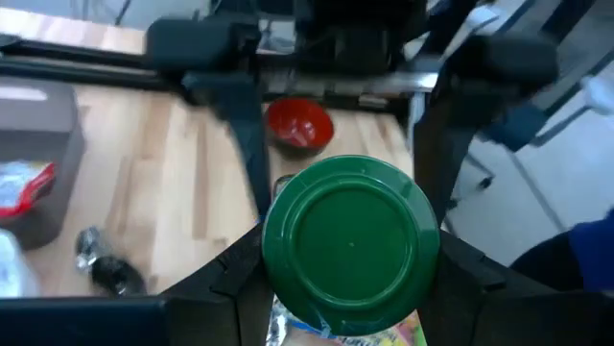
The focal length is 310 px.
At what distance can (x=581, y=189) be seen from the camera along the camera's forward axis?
7.440 ft

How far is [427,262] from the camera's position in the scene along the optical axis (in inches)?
3.03

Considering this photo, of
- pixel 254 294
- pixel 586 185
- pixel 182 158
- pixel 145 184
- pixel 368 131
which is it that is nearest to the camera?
pixel 254 294

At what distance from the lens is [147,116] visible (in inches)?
19.85

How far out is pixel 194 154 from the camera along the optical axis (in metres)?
0.48

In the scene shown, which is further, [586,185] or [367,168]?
[586,185]

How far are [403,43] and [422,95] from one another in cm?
3.1

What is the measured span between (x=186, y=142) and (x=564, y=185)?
2.71 m

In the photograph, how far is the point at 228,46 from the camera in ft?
0.43

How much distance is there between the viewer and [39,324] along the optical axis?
0.04 meters

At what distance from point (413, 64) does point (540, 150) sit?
2901 mm

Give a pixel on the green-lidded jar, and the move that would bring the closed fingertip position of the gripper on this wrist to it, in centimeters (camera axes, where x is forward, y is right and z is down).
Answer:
(350, 243), offset (-3.3, 0.0, -0.3)

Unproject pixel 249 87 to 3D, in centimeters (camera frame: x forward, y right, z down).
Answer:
(13.5, -2.6, -3.8)

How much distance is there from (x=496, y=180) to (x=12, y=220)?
2.35 meters

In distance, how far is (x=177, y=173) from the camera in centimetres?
45.5

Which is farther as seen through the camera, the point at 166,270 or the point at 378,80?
the point at 166,270

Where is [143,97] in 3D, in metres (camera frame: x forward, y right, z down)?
(0.527, -0.284, -0.134)

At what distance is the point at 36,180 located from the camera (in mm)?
327
